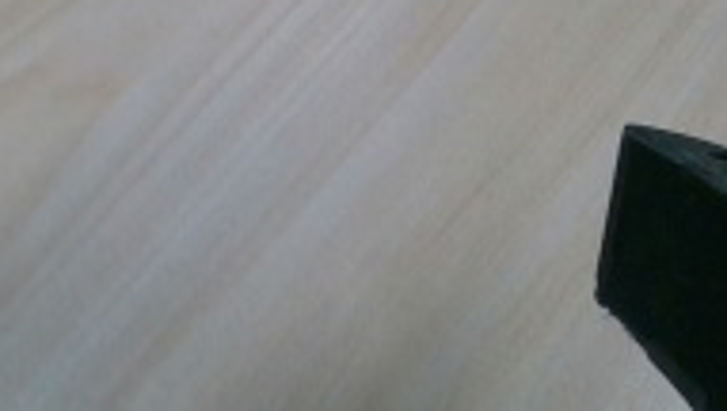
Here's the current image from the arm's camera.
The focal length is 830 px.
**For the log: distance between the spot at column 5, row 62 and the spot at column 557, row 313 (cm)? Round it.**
roughly 13 cm

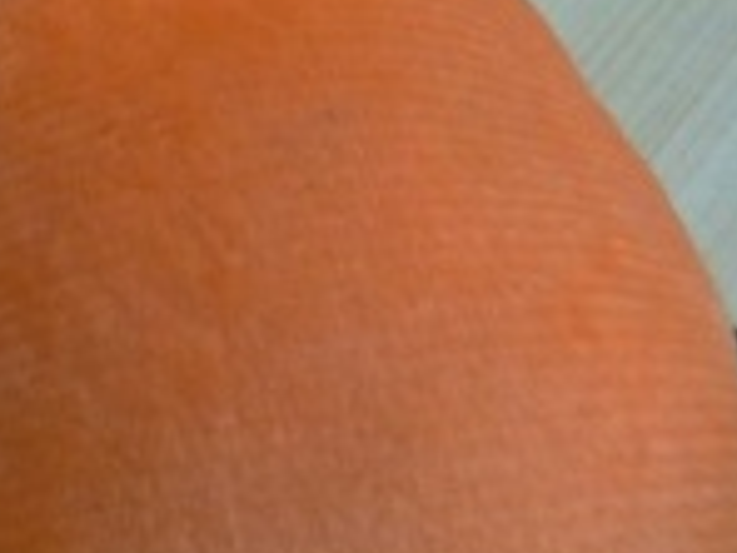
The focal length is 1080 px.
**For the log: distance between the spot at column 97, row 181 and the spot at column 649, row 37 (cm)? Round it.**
roughly 10 cm

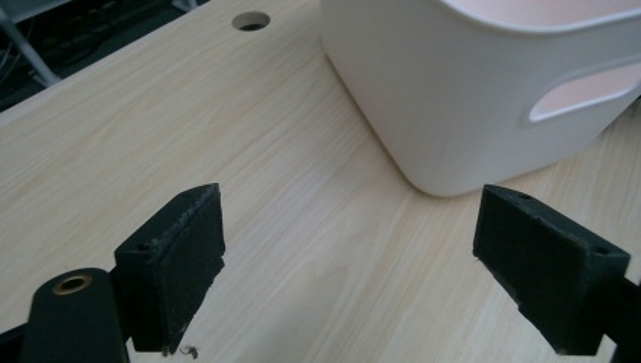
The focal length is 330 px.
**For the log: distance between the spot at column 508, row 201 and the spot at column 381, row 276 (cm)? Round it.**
roughly 16 cm

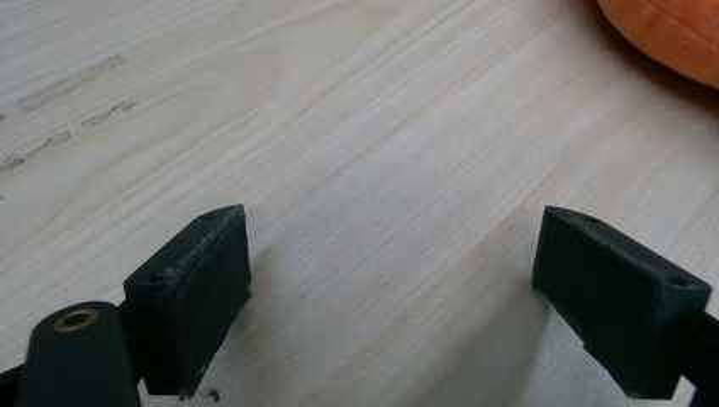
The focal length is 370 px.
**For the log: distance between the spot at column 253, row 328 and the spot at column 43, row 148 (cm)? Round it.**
roughly 10 cm

